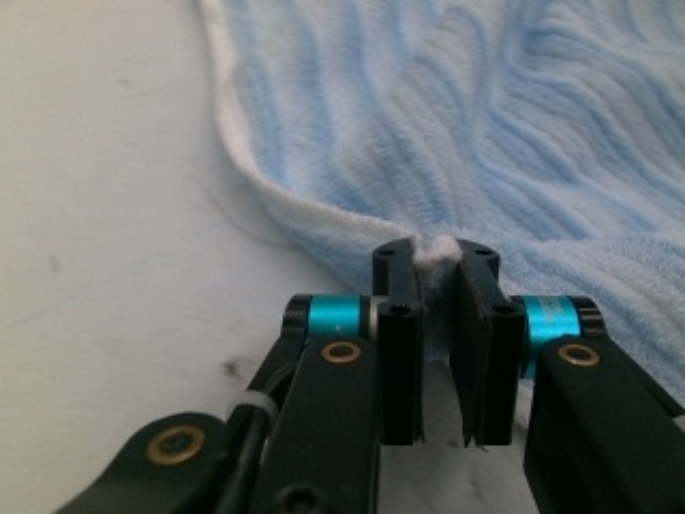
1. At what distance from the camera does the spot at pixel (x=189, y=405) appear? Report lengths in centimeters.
10.9 cm
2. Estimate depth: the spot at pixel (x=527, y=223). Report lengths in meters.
0.116 m
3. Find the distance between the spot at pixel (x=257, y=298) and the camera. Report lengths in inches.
4.8 in
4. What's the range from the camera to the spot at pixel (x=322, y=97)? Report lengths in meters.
0.153 m
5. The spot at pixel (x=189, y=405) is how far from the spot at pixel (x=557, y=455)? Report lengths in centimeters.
7.9 cm
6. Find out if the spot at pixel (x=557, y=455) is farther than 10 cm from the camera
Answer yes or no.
no
